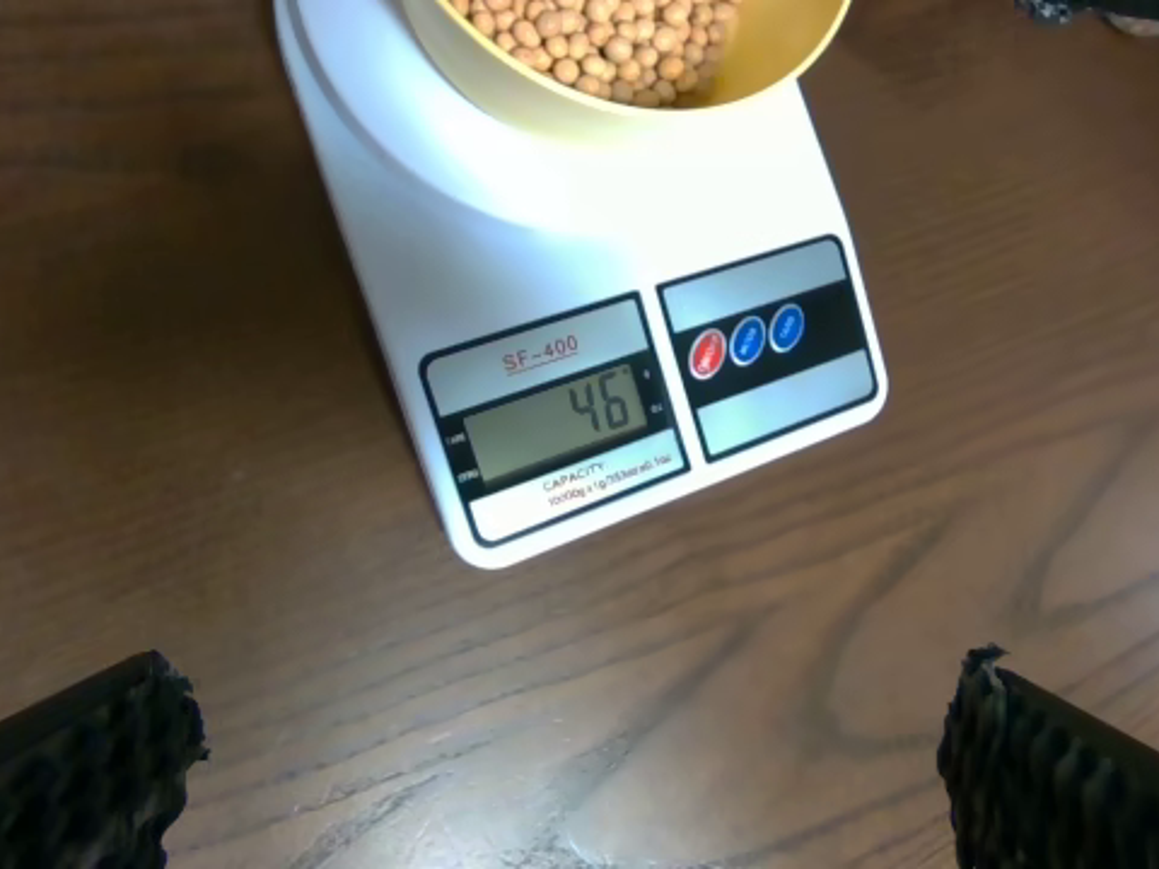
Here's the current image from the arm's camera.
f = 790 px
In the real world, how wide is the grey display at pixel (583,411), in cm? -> 2 cm
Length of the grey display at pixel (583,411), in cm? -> 5 cm
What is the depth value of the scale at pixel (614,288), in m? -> 0.23 m
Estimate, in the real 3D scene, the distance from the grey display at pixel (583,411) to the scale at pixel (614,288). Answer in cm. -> 4 cm
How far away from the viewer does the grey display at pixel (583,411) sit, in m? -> 0.22 m
